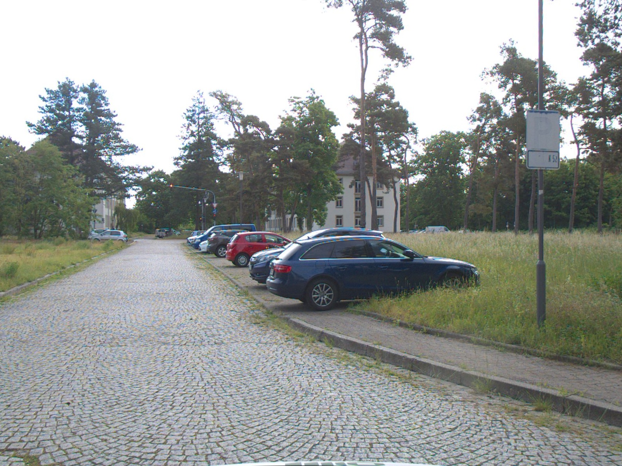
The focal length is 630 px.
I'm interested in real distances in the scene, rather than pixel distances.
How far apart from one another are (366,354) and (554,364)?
2.42m

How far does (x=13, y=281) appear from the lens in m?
17.9

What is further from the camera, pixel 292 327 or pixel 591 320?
pixel 292 327

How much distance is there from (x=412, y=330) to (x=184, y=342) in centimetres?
347

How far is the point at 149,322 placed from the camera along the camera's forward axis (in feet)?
36.3

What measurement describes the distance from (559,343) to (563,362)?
0.42m

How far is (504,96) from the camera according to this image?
218 ft

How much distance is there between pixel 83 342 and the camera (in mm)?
9086

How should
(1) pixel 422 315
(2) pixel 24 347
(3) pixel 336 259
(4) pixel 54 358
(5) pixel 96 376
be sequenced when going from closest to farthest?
(5) pixel 96 376 → (4) pixel 54 358 → (2) pixel 24 347 → (1) pixel 422 315 → (3) pixel 336 259

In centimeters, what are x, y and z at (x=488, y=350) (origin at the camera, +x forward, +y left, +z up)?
(813, -229, -144)

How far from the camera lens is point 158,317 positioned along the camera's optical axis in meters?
11.7

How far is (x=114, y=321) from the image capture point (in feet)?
36.8

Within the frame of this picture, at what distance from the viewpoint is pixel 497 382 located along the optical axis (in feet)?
21.4

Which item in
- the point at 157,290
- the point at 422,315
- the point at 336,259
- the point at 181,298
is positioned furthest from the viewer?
the point at 157,290

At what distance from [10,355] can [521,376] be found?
6.33 meters

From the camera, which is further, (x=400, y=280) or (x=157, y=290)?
(x=157, y=290)

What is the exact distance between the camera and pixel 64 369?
23.5 feet

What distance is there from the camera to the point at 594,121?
66.8m

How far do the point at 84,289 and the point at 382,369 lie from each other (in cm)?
1215

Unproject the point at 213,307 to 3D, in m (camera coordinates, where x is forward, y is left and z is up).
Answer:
(13.48, 2.10, -1.53)

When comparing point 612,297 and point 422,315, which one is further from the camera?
point 422,315

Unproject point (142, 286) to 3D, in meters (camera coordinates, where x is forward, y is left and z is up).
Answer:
(17.88, 4.83, -1.46)

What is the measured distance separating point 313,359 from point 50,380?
10.0 ft
